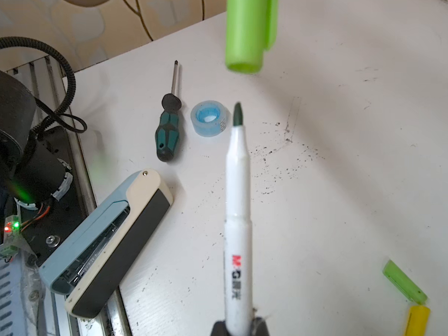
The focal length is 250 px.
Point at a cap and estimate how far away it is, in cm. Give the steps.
Location: (248, 23)
Edges: (226, 23), (277, 26)
Span in pixels = √((277 - 226)² + (26 - 23)²) = 51 px
Real span ≈ 1.4 cm
Distance from the camera = focal length · real span / span in pixels = 250 · 1.4 / 51 = 6.9 cm
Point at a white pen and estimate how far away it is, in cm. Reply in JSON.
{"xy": [236, 207], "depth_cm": 8.1}
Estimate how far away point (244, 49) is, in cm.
6.6
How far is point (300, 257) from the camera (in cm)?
26.9
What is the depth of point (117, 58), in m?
0.472
